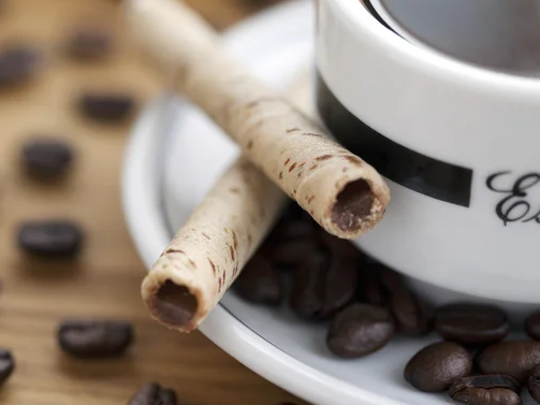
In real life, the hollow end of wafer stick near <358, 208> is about 1.0 cm long.
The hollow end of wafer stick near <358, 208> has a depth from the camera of 22.9 cm.
